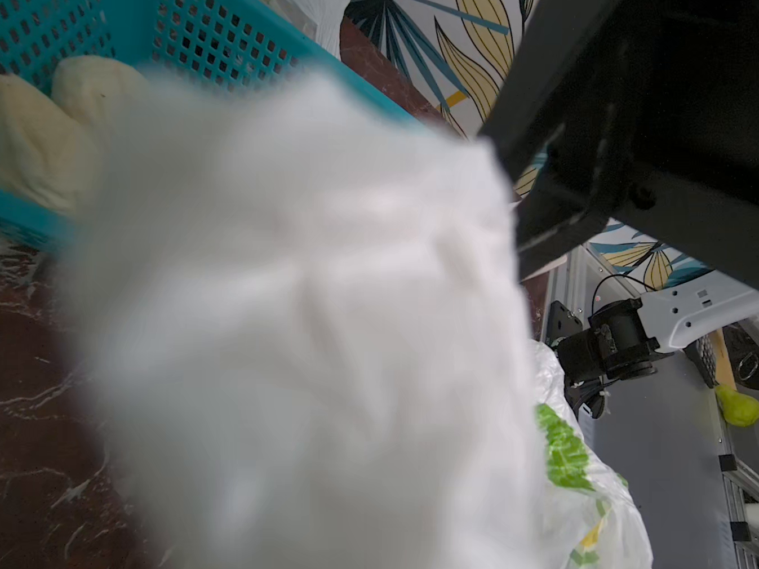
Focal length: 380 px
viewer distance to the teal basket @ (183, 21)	33 centimeters
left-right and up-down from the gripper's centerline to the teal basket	Left 20 centimeters; up 15 centimeters
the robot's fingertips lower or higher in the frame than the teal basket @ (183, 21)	Lower
